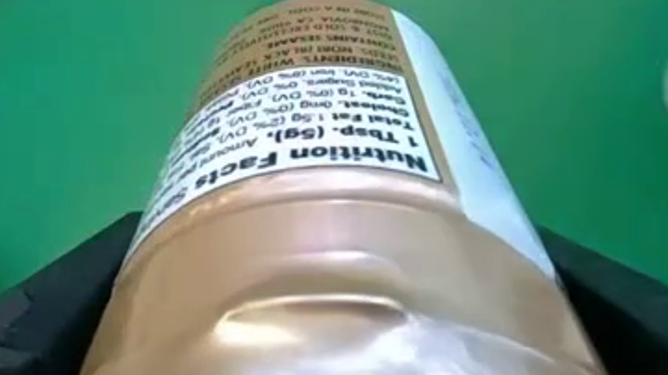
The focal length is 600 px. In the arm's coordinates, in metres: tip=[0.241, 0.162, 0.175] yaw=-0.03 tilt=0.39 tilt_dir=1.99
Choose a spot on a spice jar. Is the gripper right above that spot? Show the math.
Spice jar: pixel (318, 151)
Going straight down, the gripper lands at: (304, 242)
Gap right in the picture ≈ 0.004 m
Gap up in the picture ≈ 0.017 m
Picture right, in the arm's axes = (cos(yaw), sin(yaw)) = (cos(-0.03), sin(-0.03)) = (1.000, -0.030)
Picture up, in the arm's axes = (-sin(yaw), cos(yaw)) = (0.030, 1.000)
Move = gap right × picture right + gap up × picture up = 0.004 × (1.000, -0.030) + 0.017 × (0.030, 1.000) = (0.005, 0.017) m
Target = tip + move = (0.241, 0.162) + (0.005, 0.017) = (0.246, 0.179) m
Length of the move = √(0.005² + 0.017²) = 0.018 m
Lined up (within 0.02 m)? 0.018 < 0.02, so yes
